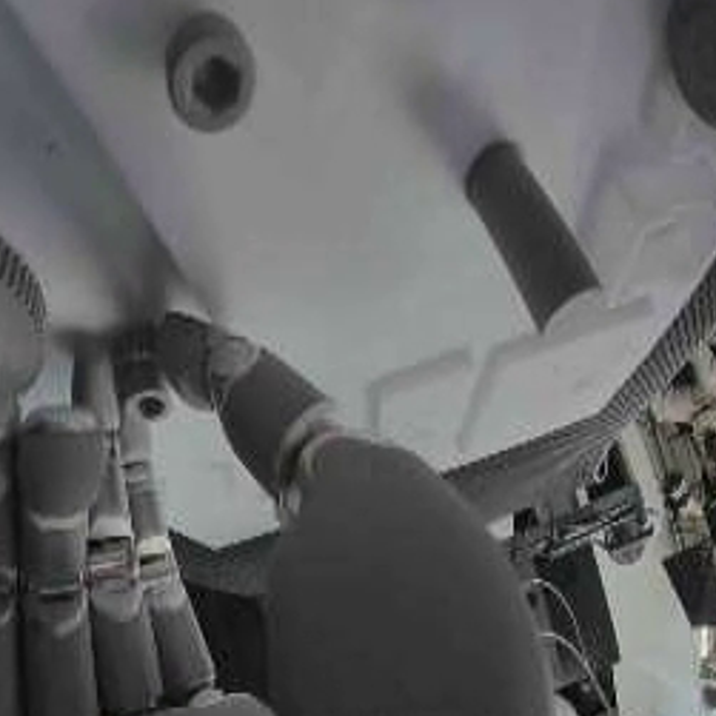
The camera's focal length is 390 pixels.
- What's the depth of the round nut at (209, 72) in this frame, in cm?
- 5.2 centimeters
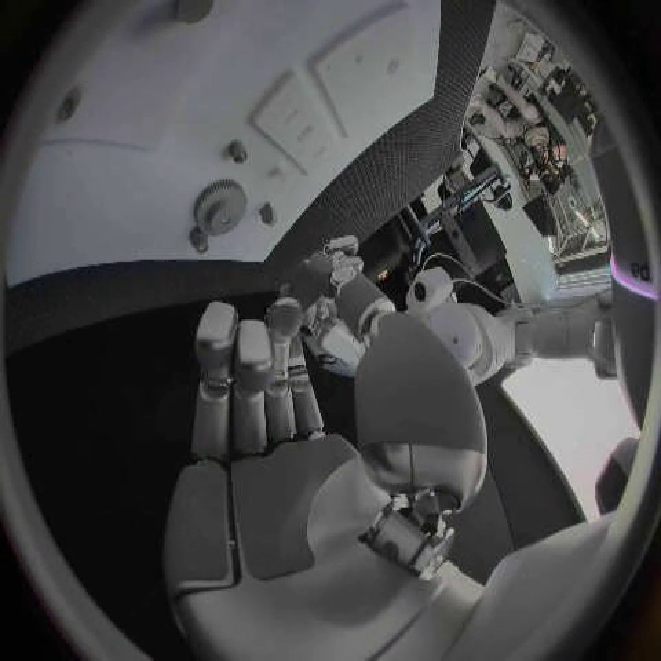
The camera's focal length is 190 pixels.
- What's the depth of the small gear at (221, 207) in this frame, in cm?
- 16.0 centimeters
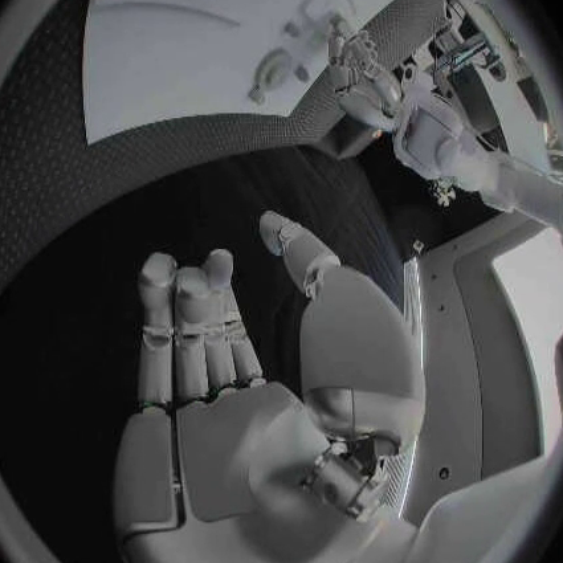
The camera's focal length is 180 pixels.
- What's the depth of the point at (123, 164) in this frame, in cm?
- 14.8 centimeters
